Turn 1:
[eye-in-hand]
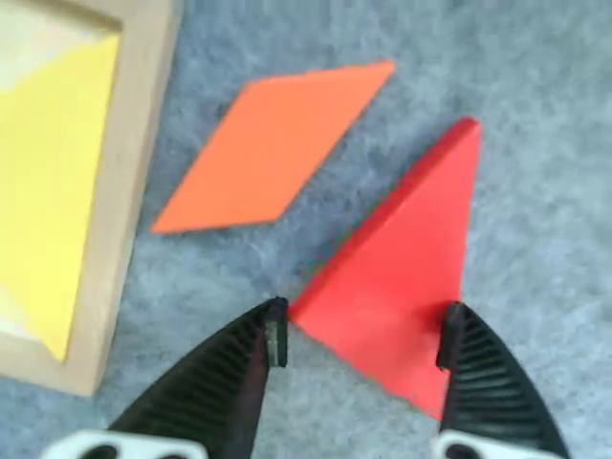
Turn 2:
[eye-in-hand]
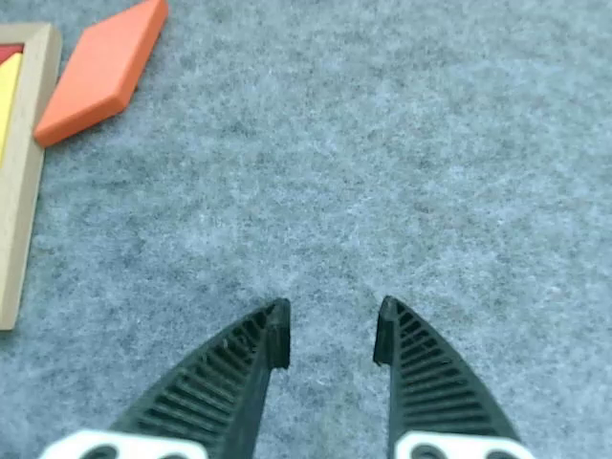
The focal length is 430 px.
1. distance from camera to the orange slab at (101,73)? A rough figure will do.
6 in
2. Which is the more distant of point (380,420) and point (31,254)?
Point (31,254)
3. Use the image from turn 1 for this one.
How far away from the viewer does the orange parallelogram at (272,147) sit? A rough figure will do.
4 in
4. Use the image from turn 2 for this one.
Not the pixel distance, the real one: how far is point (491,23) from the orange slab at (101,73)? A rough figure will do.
6 in
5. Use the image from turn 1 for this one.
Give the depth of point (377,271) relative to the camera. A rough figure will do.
5 in
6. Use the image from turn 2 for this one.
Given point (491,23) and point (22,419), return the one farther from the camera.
Point (491,23)
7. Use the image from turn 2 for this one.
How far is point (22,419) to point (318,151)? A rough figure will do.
5 in
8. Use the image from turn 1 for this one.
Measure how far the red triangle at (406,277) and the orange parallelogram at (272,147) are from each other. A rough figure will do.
2 in
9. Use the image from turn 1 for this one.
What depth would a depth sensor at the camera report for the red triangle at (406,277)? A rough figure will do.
5 in
